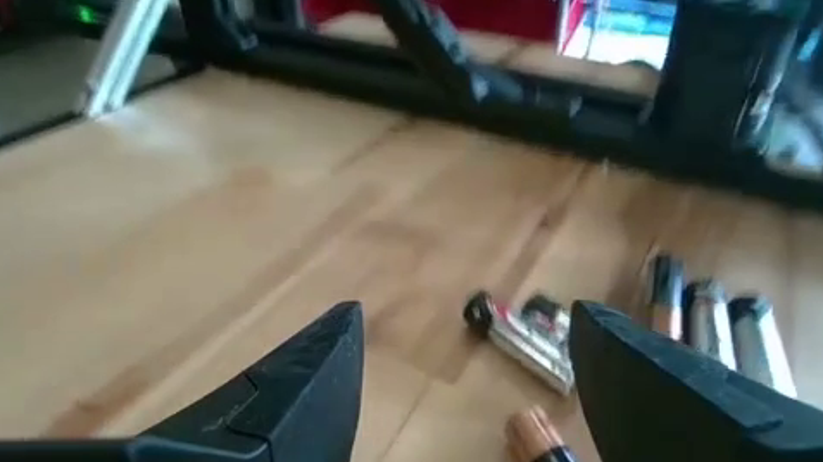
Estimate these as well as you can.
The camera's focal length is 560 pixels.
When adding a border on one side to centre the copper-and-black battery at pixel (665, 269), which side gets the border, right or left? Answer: right
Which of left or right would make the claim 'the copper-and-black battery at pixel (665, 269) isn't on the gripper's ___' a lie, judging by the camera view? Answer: right
